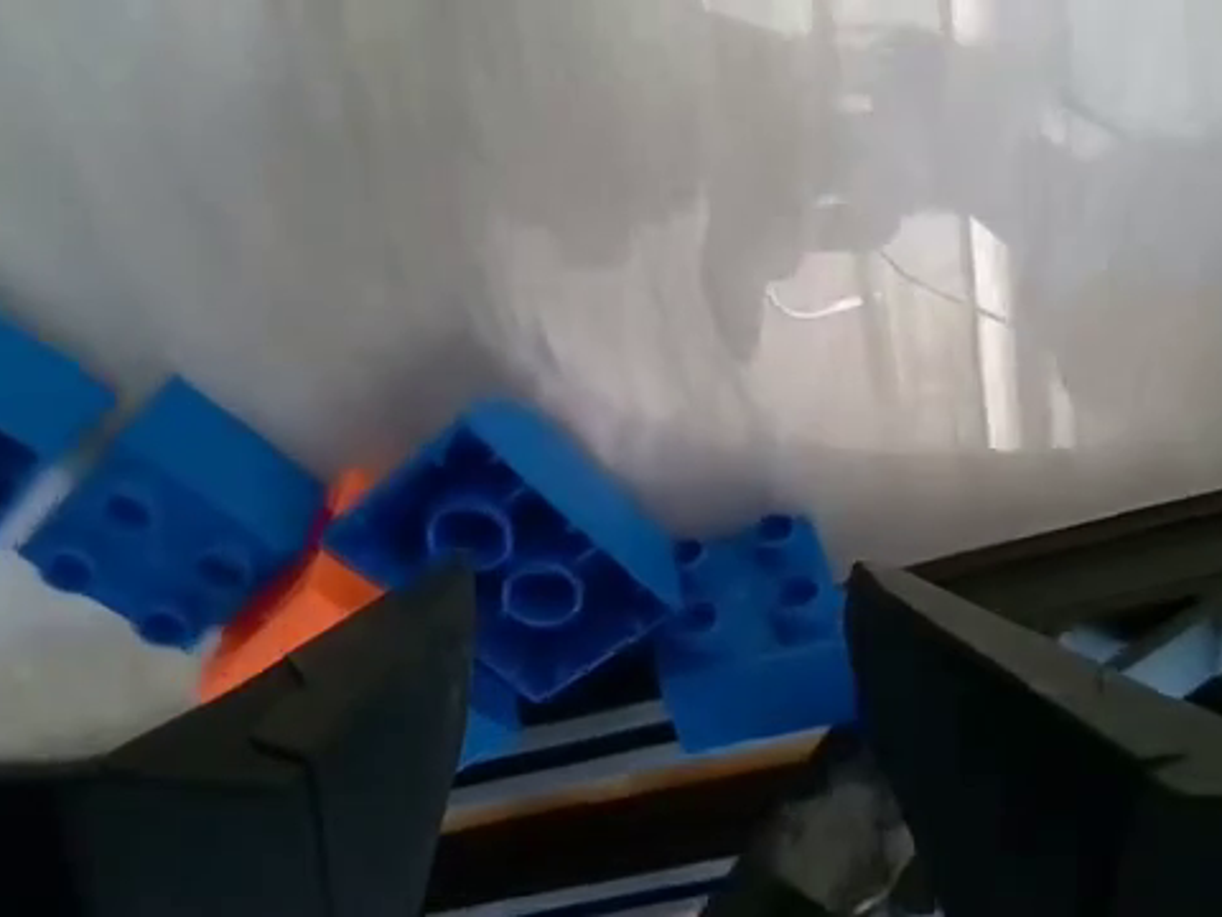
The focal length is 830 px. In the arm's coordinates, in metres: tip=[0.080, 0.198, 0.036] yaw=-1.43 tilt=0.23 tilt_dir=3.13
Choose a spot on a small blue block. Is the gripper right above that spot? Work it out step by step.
Small blue block: pixel (176, 526)
Where the gripper would land: (657, 448)
Gap right in the picture: about -0.072 m
Gap up in the picture: about 0.001 m
Picture right, in the arm's axes = (cos(yaw), sin(yaw)) = (cos(-1.43), sin(-1.43)) = (0.140, -0.990)
Picture up, in the arm's axes = (-sin(yaw), cos(yaw)) = (0.990, 0.140)
Move = gap right * picture right + gap up * picture up = -0.072 * (0.140, -0.990) + 0.001 * (0.990, 0.140) = (-0.009, 0.071) m
Target = tip + move = (0.080, 0.198) + (-0.009, 0.071) = (0.071, 0.269) m
Distance to move = sqrt((-0.009)^2 + 0.071^2) = 0.072 m
Lined up (within 0.02 m)? 0.072 >= 0.02, so no
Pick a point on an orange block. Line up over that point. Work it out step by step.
Orange block: pixel (324, 589)
Where the gripper would land: (657, 448)
Gap right in the picture: about -0.048 m
Gap up in the picture: about -0.003 m
Picture right, in the arm's axes = (cos(yaw), sin(yaw)) = (cos(-1.43), sin(-1.43)) = (0.140, -0.990)
Picture up, in the arm's axes = (-sin(yaw), cos(yaw)) = (0.990, 0.140)
Move = gap right * picture right + gap up * picture up = -0.048 * (0.140, -0.990) + (-0.003) * (0.990, 0.140) = (-0.010, 0.047) m
Target = tip + move = (0.080, 0.198) + (-0.010, 0.047) = (0.070, 0.245) m
Distance to move = sqrt((-0.010)^2 + 0.047^2) = 0.048 m
Lined up before moving (within 0.02 m)? 0.048 >= 0.02, so no
